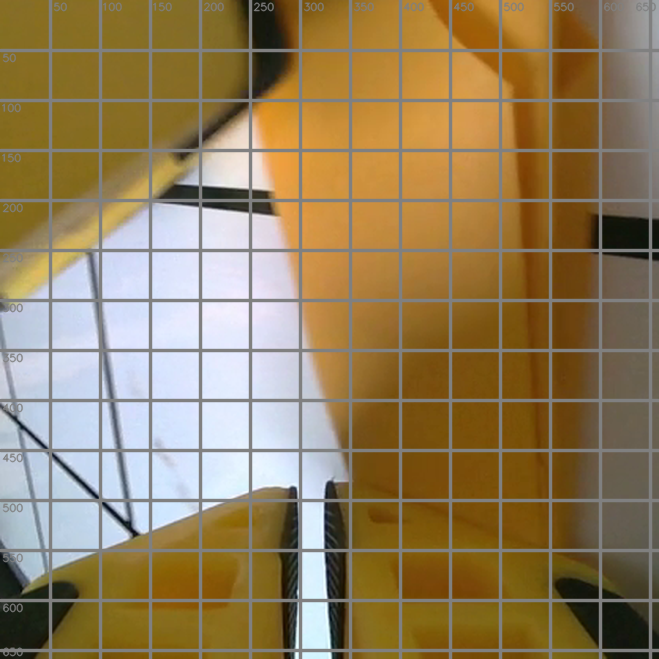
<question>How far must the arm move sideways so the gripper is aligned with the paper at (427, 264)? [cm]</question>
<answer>right 1.3</answer>
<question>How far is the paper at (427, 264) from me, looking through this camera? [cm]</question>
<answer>7.5</answer>
